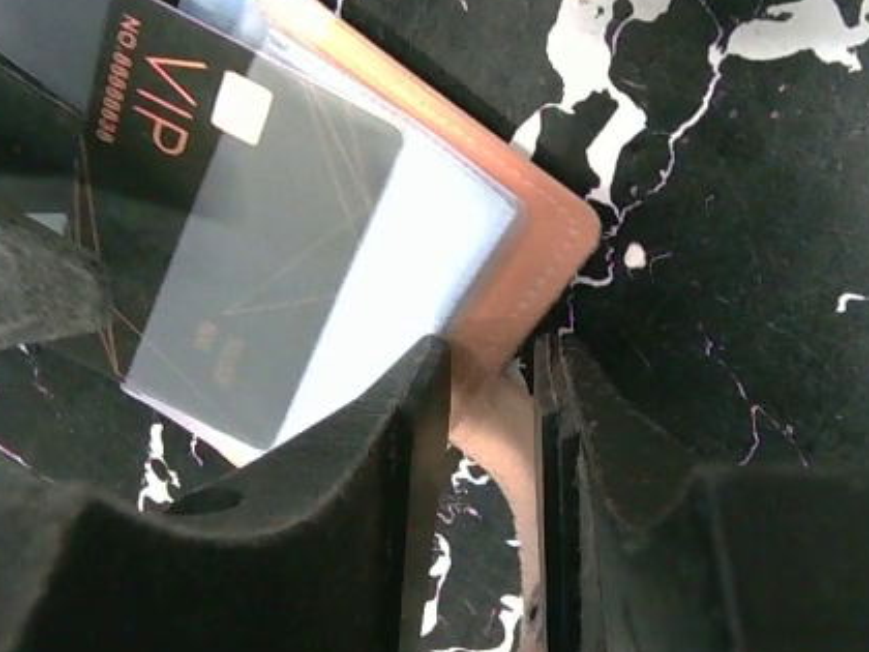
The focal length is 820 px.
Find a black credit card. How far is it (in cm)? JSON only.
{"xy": [232, 179], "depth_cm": 14.9}
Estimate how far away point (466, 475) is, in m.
0.172
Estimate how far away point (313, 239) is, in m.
0.151
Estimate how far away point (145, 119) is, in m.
0.147
